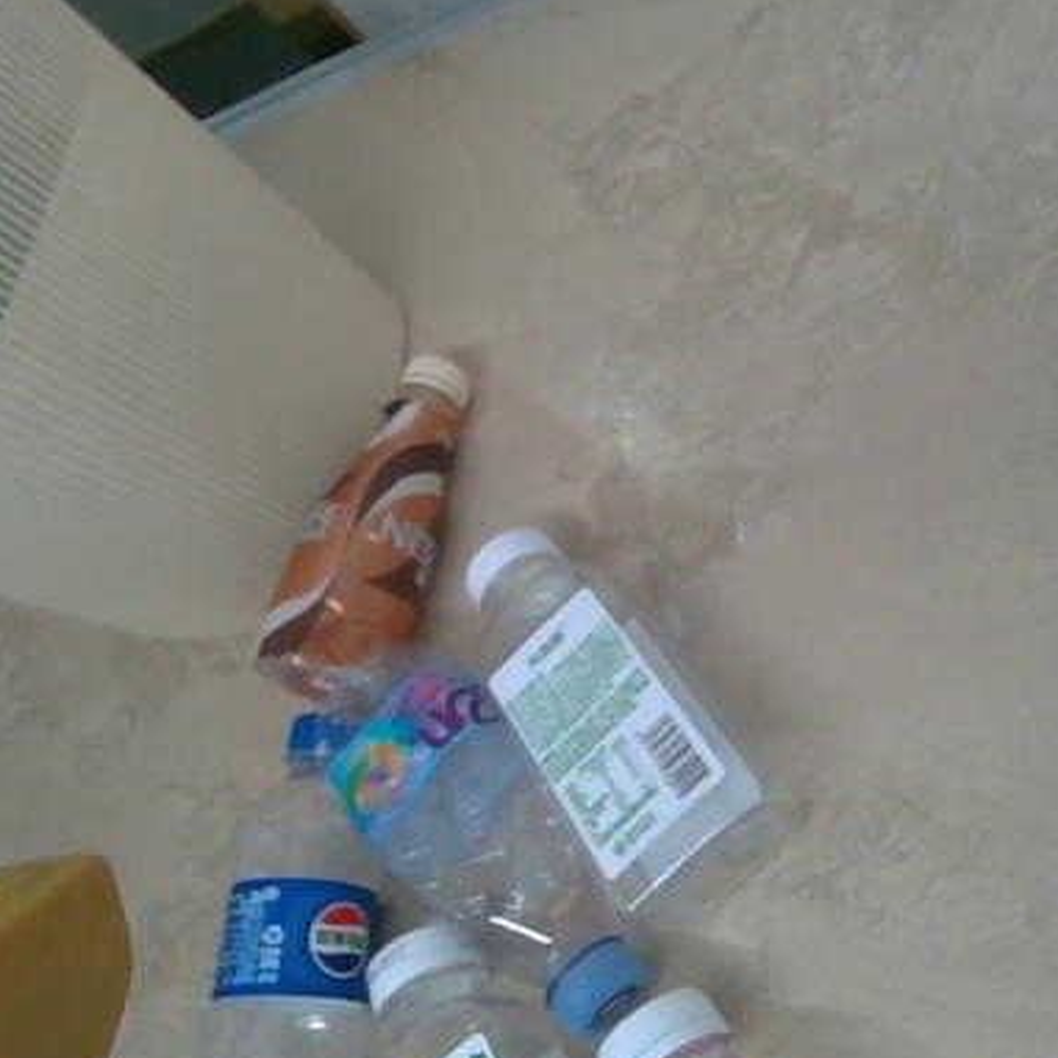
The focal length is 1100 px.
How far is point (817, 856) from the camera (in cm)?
35.4
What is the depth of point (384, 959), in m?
0.38
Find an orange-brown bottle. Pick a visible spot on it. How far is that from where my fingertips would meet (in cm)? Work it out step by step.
Where the fingertips would meet: at (615, 909), depth ~ 9.4 cm
Orange-brown bottle: at (351, 590), depth ~ 45.2 cm
Ahead = object depth - fingertip depth = 45.2 - 9.4 = 35.8 cm
Right of the fingertips ~ -10.6 cm
Down from the fingertips ~ -0.3 cm
Straight-line distance = sqrt(ahead**2 + right**2 + down**2) = sqrt(35.8**2 + (-10.6)**2 + (-0.3)**2) = 37.3 cm
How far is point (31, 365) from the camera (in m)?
0.39
